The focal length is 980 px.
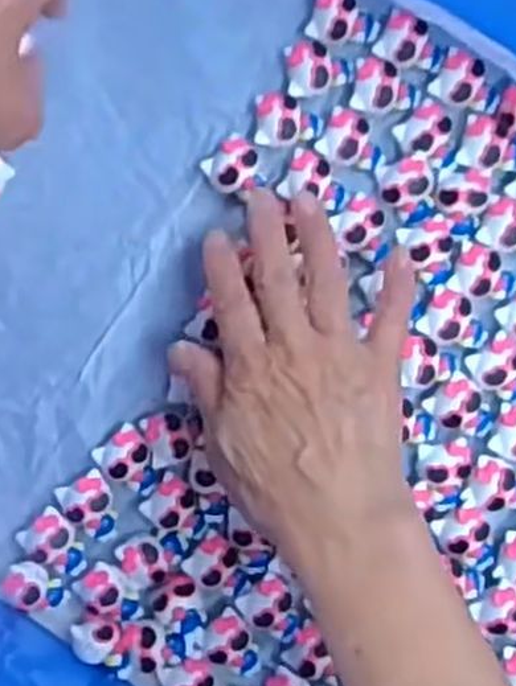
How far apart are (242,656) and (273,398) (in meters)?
0.148

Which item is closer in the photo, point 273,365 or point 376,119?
point 273,365

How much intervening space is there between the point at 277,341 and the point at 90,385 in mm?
107

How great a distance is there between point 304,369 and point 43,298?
14.9 cm

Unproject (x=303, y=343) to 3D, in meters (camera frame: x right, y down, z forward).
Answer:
(0.019, 0.001, 0.426)

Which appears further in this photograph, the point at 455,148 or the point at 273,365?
the point at 455,148

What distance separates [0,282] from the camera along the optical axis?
1.606 feet

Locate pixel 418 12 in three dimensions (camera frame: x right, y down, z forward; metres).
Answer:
(0.074, -0.153, 0.482)

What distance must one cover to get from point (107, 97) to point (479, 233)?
19.6 centimetres

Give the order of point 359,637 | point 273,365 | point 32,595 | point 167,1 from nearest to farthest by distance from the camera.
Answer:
point 359,637
point 273,365
point 32,595
point 167,1

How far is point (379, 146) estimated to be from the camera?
0.509 m

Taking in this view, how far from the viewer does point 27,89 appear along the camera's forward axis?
415 millimetres

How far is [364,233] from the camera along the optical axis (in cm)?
48.8

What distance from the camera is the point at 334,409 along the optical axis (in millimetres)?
409

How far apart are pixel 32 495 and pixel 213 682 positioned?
131 mm

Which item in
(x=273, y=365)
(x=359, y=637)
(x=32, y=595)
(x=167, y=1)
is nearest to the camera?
(x=359, y=637)

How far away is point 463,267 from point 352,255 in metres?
0.054

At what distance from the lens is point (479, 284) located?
0.492 m

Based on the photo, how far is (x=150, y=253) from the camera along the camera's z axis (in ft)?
1.620

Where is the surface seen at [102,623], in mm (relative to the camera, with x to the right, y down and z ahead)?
(-76, 138, 468)

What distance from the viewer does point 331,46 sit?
50.3cm

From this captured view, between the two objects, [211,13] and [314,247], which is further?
[211,13]

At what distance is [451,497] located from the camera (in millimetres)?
489
